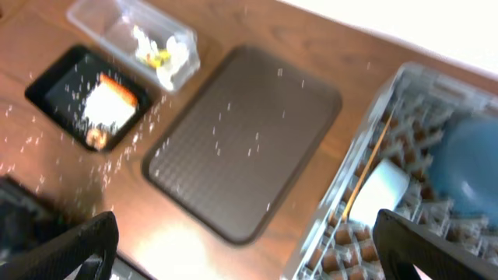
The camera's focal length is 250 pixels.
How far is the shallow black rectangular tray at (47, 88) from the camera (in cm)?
61.0
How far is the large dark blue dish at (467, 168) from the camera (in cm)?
43.9
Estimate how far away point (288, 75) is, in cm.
60.6
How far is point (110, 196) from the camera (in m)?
0.545
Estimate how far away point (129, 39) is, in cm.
67.8
